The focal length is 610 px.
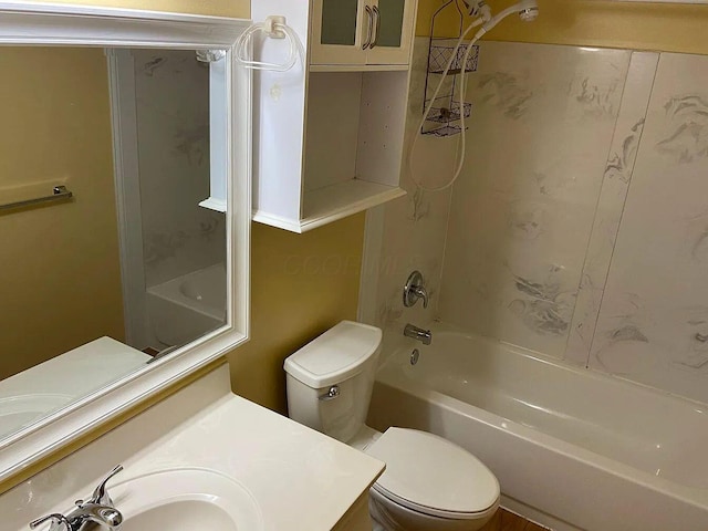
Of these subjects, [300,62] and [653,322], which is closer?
[300,62]

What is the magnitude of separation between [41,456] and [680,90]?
220 cm

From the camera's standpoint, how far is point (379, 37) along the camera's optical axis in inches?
57.4

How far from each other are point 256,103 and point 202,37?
0.20 metres

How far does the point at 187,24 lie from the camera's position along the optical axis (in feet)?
3.72

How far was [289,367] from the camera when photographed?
5.47 feet

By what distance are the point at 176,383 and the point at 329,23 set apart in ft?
2.80

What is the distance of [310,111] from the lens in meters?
1.62

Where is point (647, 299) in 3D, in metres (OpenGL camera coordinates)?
(1.15, -0.13, -2.37)

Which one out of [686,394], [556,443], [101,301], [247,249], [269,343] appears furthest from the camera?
[686,394]

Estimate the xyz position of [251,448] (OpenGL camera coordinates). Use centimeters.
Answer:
(-22, -40, -132)

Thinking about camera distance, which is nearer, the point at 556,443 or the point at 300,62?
the point at 300,62

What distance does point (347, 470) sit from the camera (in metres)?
1.27

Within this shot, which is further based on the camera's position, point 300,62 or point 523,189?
point 523,189

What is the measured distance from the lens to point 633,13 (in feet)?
6.94

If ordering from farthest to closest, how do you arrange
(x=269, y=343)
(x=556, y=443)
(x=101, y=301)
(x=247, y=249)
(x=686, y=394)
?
(x=686, y=394) → (x=556, y=443) → (x=269, y=343) → (x=247, y=249) → (x=101, y=301)

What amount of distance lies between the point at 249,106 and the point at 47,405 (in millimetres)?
718

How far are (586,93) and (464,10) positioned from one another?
556 mm

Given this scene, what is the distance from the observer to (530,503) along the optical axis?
7.01 ft

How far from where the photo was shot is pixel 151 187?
125cm

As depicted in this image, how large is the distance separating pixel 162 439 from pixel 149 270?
0.37 meters

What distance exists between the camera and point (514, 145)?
247cm

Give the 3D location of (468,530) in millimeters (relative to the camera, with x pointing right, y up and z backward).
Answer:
(315, -729, -1668)
